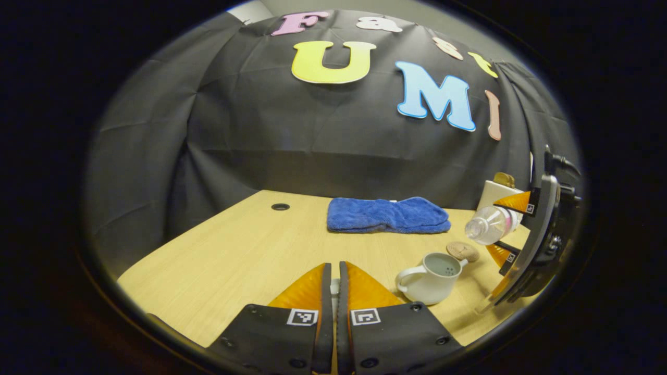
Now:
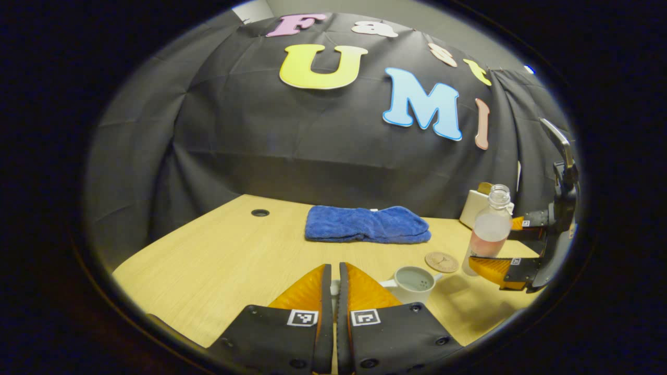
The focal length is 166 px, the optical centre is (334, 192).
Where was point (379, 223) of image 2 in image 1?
[400, 213]
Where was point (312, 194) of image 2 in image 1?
[332, 186]
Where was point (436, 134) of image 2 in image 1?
[450, 125]
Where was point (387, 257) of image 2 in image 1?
[411, 246]
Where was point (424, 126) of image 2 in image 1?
[438, 117]
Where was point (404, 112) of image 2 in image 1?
[417, 104]
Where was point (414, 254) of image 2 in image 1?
[436, 244]
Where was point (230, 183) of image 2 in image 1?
[247, 179]
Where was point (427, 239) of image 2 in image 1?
[447, 229]
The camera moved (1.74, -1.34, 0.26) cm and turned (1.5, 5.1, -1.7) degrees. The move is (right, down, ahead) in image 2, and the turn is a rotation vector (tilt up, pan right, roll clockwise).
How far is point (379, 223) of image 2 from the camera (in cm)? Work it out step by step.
Same point in image 1: (400, 213)
Lens distortion: small
Corrected for the turn = (400, 213) rotated by (-1.5, -5.1, 1.7) degrees = (383, 218)
Shift in y = 218 − 223 = -5 px, too small to triangulate
Depth ≈ 45.2 cm
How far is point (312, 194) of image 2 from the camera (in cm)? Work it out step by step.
Same point in image 1: (332, 186)
Lens distortion: small
Corrected for the turn = (332, 186) rotated by (-1.5, -5.1, 1.7) degrees = (317, 190)
Shift in x = 317 − 312 = 5 px, too small to triangulate
Depth ≈ 61.7 cm
